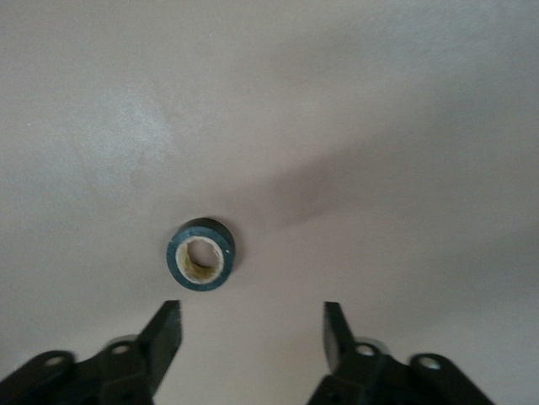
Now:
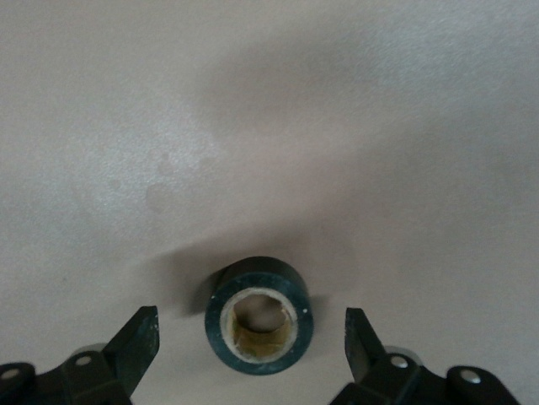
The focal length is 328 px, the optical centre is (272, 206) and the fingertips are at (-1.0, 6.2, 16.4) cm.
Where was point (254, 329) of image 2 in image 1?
[197, 261]
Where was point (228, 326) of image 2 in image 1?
[181, 259]
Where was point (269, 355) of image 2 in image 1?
[206, 278]
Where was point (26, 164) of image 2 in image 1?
[50, 152]
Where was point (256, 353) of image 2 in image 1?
[198, 277]
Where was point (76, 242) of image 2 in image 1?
[85, 205]
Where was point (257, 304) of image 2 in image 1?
[198, 245]
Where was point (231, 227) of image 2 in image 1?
[185, 198]
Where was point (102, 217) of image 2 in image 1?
[102, 190]
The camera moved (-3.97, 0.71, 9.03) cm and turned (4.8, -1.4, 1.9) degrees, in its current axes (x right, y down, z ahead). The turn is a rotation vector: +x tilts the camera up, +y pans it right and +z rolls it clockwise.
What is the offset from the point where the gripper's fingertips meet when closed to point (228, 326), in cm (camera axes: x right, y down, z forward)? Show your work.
Match in image 1: (181, 259)
Lens distortion: small
Corrected for the turn = (181, 259) rotated by (-4.8, 1.4, -1.9) degrees = (190, 290)
Disparity in x = 190 - 228 = -38 px
Pixels from centre = 190 - 272 = -82 px
Depth = (focal length * move right - pixels from centre * move ahead) / disparity = (328 * (-3.97) - (-82) * 9.03) / (-38) = (-1302.16 - (-740.46)) / (-38) = -561.7 / (-38) = 14.8 cm
Right of the camera = (x - centre x) * depth / focal length = (228 - 272) * 14.8 / 328 = -2.0 cm
Down from the camera = (y - centre y) * depth / focal length = (326 - 206) * 14.8 / 328 = 5.4 cm
From the fingertips = (right, down, depth) - fingertips = (-2.0, 5.4, 14.8) - (-1.0, 6.2, 16.4) = (-1.0, -0.8, -1.6) cm
Between the fingers? yes
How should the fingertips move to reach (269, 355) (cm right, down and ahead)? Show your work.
Match in image 1: (206, 278)
Lens distortion: small
Corrected for the turn = (206, 278) rotated by (-4.8, 1.4, -1.9) degrees = (216, 309)
Disparity in x = 216 - 269 = -53 px
Pixels from centre = 216 - 272 = -56 px
Depth = (focal length * move right - pixels from centre * move ahead) / disparity = (328 * (-3.97) - (-56) * 9.03) / (-53) = (-1302.16 - (-505.68)) / (-53) = -796.48 / (-53) = 15.0 cm
Right of the camera = (x - centre x) * depth / focal length = (269 - 272) * 15.0 / 328 = -0.1 cm
Down from the camera = (y - centre y) * depth / focal length = (355 - 206) * 15.0 / 328 = 6.8 cm
From the fingertips = (right, down, depth) - fingertips = (-0.1, 6.8, 15.0) - (-1.0, 6.2, 16.4) = (0.9, 0.6, -1.4) cm
Between the fingers? yes
